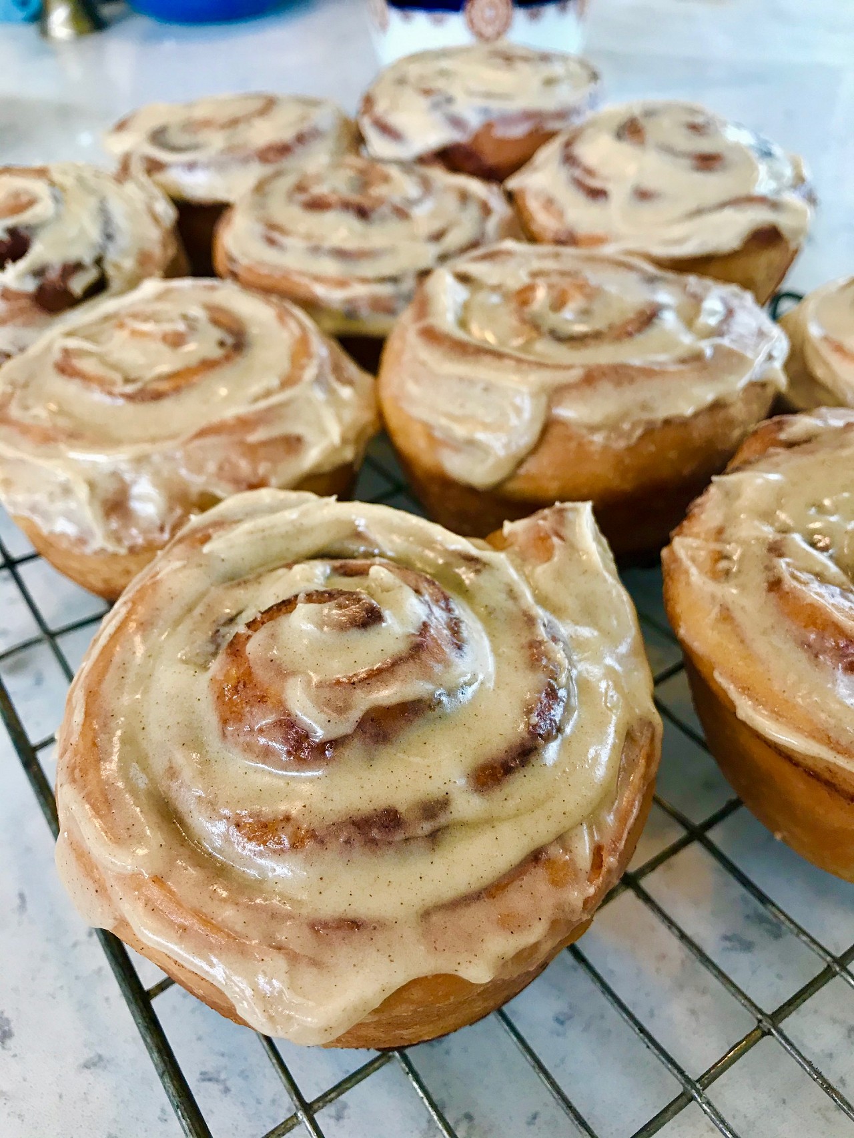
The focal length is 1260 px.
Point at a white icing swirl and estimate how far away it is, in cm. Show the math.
Location: (349, 750)
Opposite edges: (62, 868), (636, 632)
Span in the image = √((636 - 62)² + (868 - 632)²) = 621 px
Real span ≈ 9.0 cm
Distance from the camera = focal length · real span / span in the image = 1260 · 9.0 / 621 = 18.3 cm
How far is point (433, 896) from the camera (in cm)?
17.2
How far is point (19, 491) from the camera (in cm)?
24.4
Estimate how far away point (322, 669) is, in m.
0.185
